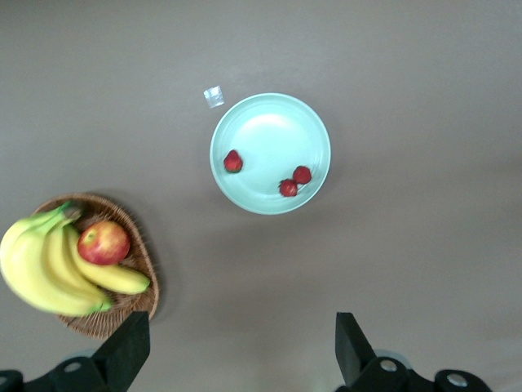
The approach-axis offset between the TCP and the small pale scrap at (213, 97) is 375 millimeters.
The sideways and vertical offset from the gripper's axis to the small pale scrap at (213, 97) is 73 millimeters to the left and 198 millimeters up.
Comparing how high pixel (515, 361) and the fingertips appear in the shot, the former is lower.
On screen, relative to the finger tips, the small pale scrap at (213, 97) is higher.
